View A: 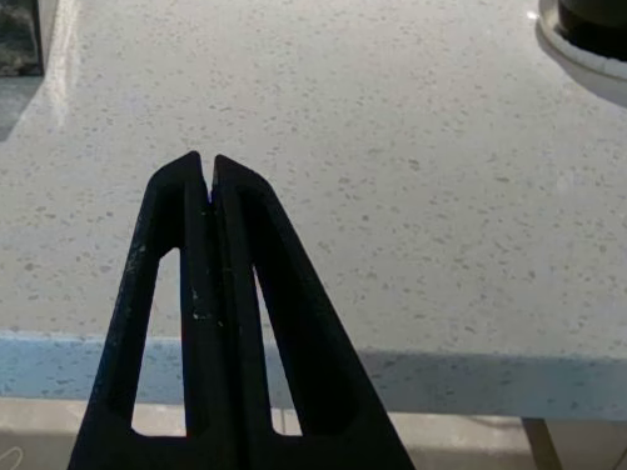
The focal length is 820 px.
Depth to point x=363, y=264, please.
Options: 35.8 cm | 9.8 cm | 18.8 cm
35.8 cm
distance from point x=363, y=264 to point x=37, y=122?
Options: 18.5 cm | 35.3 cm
18.5 cm
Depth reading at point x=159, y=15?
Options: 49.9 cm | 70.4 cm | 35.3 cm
49.9 cm
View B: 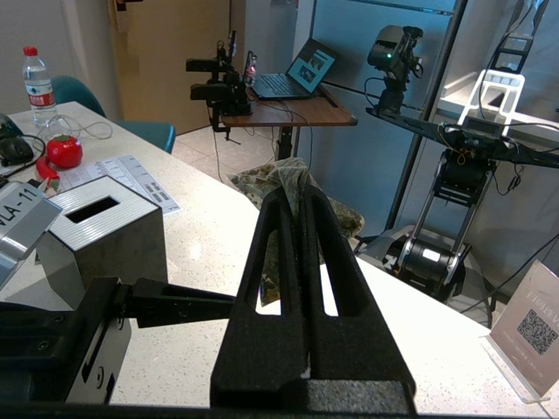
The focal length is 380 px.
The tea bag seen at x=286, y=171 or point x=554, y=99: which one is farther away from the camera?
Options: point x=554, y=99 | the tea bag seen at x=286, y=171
point x=554, y=99
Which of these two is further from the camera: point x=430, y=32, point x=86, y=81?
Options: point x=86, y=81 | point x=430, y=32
point x=86, y=81
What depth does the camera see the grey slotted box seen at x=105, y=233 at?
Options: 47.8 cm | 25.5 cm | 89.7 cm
47.8 cm
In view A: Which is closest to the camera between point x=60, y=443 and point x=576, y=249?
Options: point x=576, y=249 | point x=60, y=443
point x=576, y=249
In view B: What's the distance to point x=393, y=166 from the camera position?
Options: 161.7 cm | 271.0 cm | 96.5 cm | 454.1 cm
161.7 cm
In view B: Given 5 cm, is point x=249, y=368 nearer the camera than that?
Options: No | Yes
No
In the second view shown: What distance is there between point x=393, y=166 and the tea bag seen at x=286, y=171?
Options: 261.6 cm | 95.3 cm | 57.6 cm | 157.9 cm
157.9 cm
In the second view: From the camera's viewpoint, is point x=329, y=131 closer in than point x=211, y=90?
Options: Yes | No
No
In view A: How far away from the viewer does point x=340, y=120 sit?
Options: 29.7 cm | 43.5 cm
43.5 cm
